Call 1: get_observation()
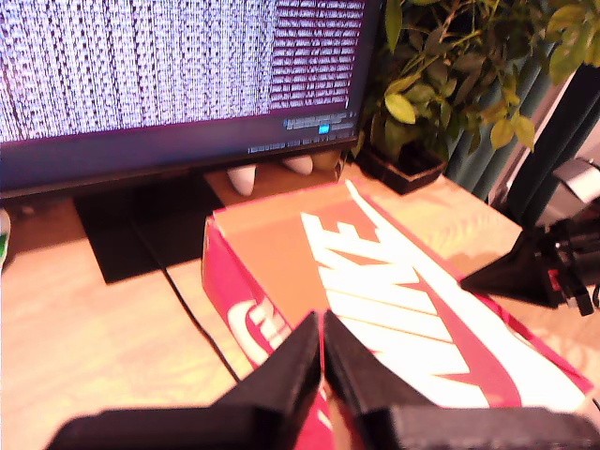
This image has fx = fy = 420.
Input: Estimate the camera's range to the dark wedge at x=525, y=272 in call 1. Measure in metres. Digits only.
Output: 0.409
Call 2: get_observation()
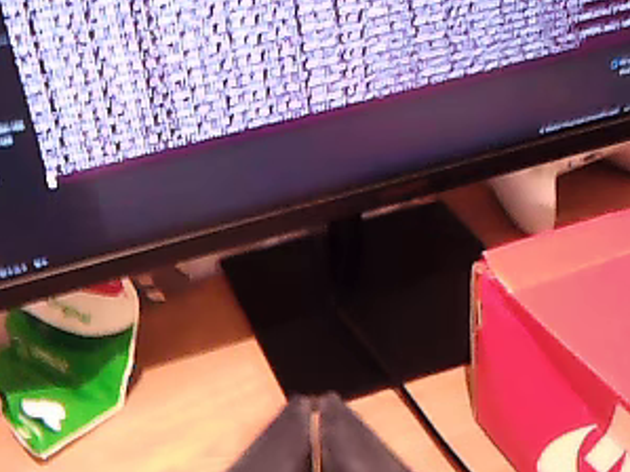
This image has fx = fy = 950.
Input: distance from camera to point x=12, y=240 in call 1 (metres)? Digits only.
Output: 0.488
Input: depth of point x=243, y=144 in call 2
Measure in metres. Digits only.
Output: 0.479
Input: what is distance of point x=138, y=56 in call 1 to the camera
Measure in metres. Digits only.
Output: 0.396
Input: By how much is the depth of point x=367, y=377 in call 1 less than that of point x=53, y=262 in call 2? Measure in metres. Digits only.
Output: 0.376
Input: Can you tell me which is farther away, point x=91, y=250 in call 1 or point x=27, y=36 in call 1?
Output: point x=91, y=250 in call 1
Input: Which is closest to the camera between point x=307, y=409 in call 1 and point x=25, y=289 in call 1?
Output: point x=307, y=409 in call 1
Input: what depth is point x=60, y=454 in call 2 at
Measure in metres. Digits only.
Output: 0.548
